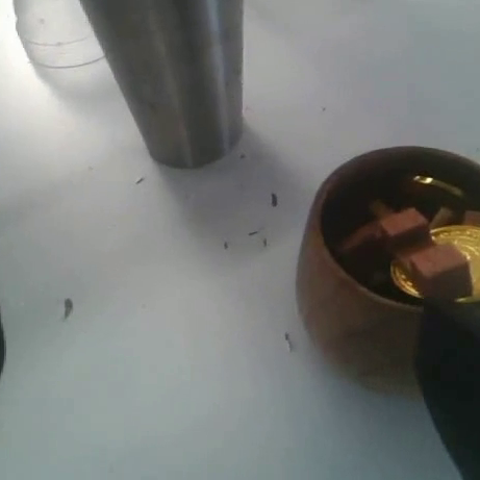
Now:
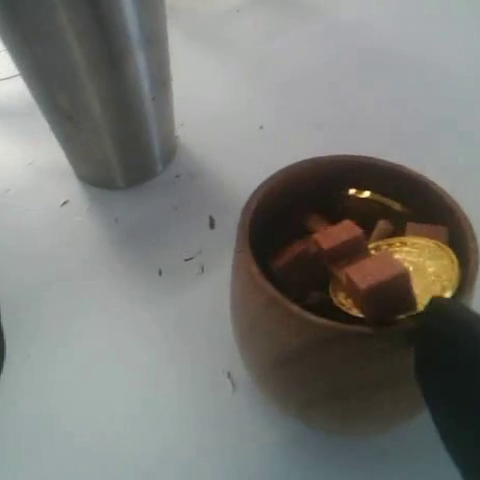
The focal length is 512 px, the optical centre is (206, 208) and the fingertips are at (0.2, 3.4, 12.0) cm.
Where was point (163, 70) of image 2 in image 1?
[238, 60]
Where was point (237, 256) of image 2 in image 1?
[307, 239]
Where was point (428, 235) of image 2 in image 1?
out of view
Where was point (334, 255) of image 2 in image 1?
[399, 242]
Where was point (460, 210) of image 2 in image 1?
out of view
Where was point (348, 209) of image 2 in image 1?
[411, 195]
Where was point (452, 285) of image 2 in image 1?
out of view
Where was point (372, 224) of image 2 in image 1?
[433, 210]
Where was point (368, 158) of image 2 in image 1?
[434, 150]
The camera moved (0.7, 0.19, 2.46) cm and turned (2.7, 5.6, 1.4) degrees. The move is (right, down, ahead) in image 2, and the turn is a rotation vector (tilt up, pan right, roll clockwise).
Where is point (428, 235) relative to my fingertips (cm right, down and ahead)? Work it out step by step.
In image 1: out of view, so can't triangulate
Estimated depth ≈ 14.4 cm
Right of the camera = (x − centre x) × depth / focal length = (428 − 206) × 14.4 / 512 = 6.2 cm
Down from the camera = (y − centre y) × depth / focal length = (235 − 208) × 14.4 / 512 = 0.8 cm
Offset = (right, down, depth) − fingertips = (6.2, 0.8, 14.4) − (0.2, 3.4, 12.0) = (6.0, -2.6, 2.4) cm
Between the fingers? no
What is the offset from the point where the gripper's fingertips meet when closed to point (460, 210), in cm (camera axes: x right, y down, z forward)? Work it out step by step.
In image 1: out of view, so can't triangulate
Estimated depth ≈ 14.7 cm
Right of the camera = (x − centre x) × depth / focal length = (460 − 206) × 14.7 / 512 = 7.3 cm
Down from the camera = (y − centre y) × depth / focal length = (210 − 208) × 14.7 / 512 = 0.1 cm
Offset = (right, down, depth) − fingertips = (7.3, 0.1, 14.7) − (0.2, 3.4, 12.0) = (7.1, -3.3, 2.7) cm
Between the fingers? no
